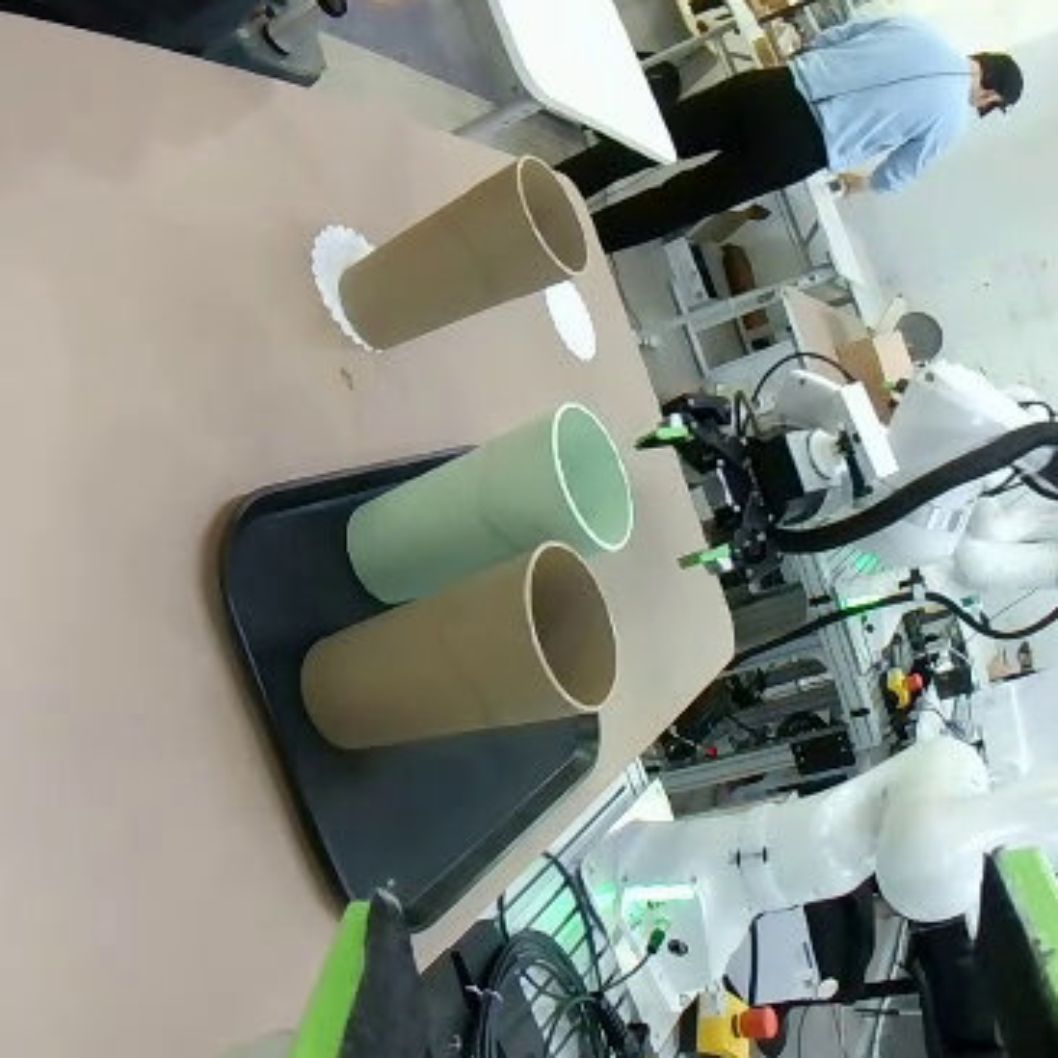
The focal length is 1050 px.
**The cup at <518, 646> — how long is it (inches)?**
I'd guess 6.8 in.

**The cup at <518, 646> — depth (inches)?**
It's roughly 19.1 in from the lens.

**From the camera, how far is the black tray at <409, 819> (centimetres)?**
Roughly 61.0 cm from the viewpoint.

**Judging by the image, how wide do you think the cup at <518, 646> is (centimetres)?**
Around 6.9 cm, I'd say.

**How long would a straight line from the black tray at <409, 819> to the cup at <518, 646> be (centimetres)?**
roughly 18.7 cm

